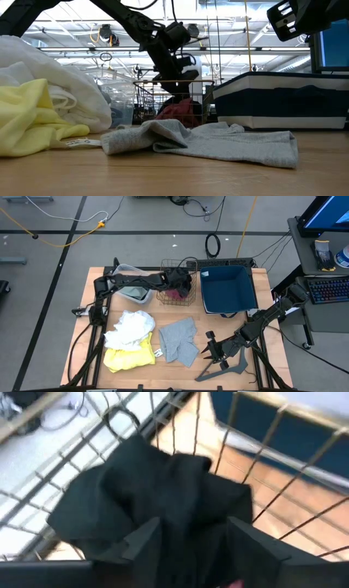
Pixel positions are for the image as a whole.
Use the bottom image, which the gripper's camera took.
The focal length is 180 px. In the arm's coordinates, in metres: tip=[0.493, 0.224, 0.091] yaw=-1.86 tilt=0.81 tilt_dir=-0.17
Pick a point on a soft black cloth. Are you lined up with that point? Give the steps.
Soft black cloth: at (152, 495)
Spot straight below the gripper: (192, 525)
Gap right in the image ≈ -0.026 m
Gap up in the image ≈ 0.022 m
Image right, in the arm's axes = (cos(yaw), sin(yaw)) = (cos(-1.86), sin(-1.86)) = (-0.285, -0.958)
Image up, in the arm's axes = (-sin(yaw), cos(yaw)) = (0.958, -0.285)
Move = gap right × image right + gap up × image up = -0.026 × (-0.285, -0.958) + 0.022 × (0.958, -0.285) = (0.028, 0.019) m
Goal = tip + move = (0.493, 0.224) + (0.028, 0.019) = (0.521, 0.243) m
Length of the move = √(0.028² + 0.019²) = 0.034 m
Lined up (within 0.02 m)? 0.034 ≥ 0.02, so no
